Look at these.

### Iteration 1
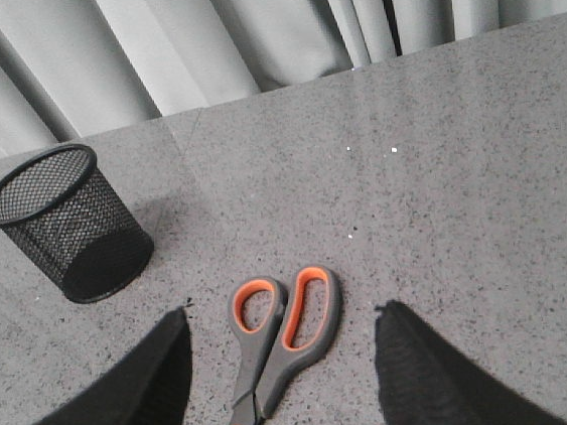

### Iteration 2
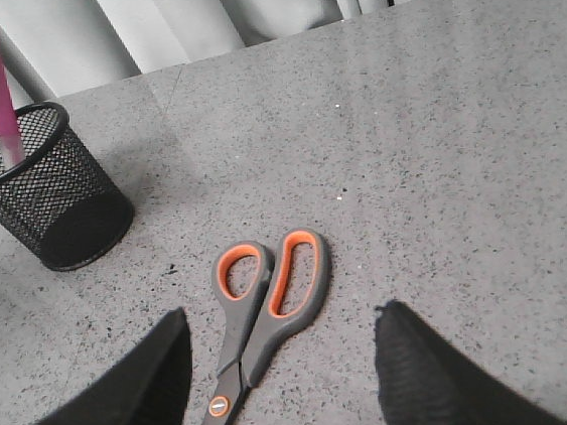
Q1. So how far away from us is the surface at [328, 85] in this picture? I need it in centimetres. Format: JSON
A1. {"value_cm": 44.4}

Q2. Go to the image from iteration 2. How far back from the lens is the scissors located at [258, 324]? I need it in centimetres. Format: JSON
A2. {"value_cm": 28.0}

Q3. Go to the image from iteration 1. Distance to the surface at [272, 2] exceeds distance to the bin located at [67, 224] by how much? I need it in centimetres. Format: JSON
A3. {"value_cm": 20.0}

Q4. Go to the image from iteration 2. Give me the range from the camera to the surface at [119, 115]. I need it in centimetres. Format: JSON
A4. {"value_cm": 53.2}

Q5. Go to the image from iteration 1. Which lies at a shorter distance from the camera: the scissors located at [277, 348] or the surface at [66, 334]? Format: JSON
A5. {"value": "scissors located at [277, 348]"}

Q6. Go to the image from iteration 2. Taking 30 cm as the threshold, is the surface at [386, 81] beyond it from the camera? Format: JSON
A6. {"value": true}

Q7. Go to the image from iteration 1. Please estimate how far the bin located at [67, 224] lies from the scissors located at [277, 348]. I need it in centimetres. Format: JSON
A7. {"value_cm": 17.4}

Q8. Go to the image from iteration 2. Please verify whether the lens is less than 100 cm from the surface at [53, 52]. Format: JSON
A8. {"value": true}

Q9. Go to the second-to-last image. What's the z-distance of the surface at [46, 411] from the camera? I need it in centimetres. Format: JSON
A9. {"value_cm": 33.1}

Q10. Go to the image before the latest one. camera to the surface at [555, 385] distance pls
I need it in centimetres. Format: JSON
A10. {"value_cm": 24.0}

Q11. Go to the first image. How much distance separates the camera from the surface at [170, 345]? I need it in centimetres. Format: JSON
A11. {"value_cm": 9.3}

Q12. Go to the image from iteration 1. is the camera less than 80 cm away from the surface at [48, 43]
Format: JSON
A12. {"value": true}

